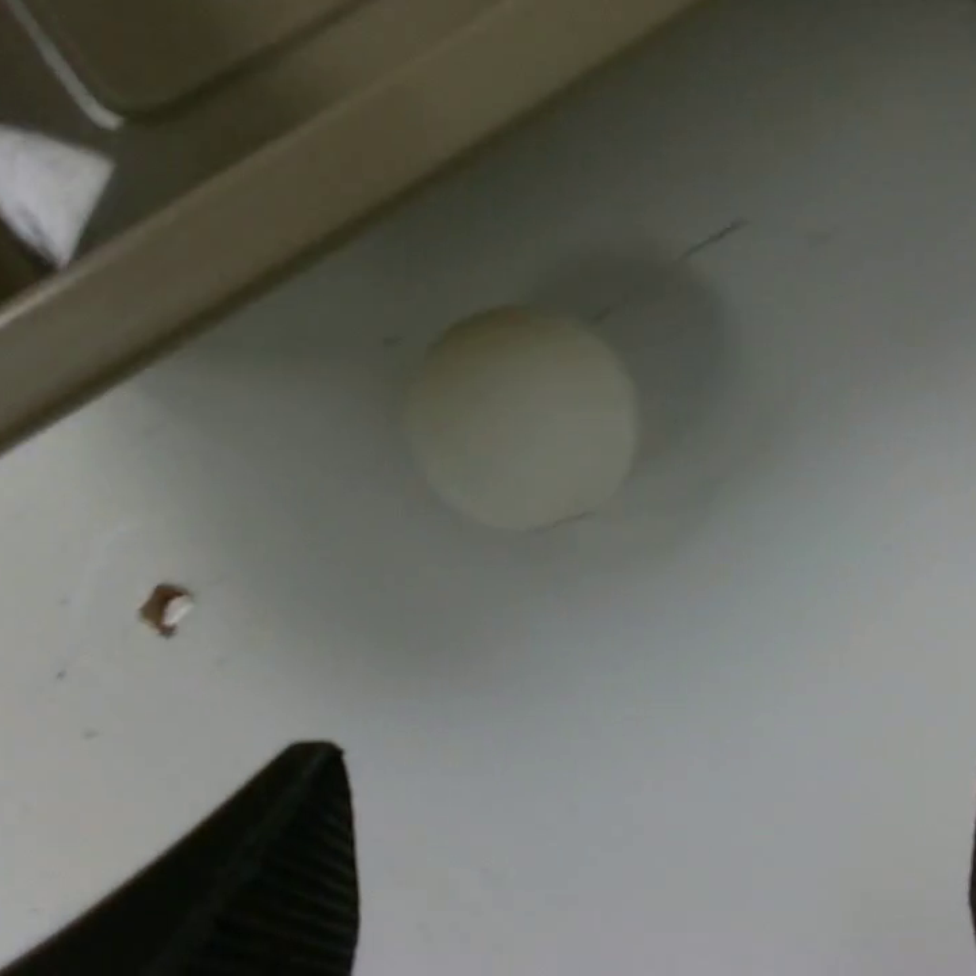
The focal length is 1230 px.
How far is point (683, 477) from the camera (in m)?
0.234
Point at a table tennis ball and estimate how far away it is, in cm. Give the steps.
Position in the image: (519, 411)
Endpoints: (405, 418), (637, 418)
Size in pixels = 637 - 405 = 232 px
Physical size ≈ 4.4 cm
Distance = focal length × physical size / size in pixels = 1230 × 4.4 / 232 = 23.3 cm
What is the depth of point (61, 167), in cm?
23.0
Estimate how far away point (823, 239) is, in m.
0.239
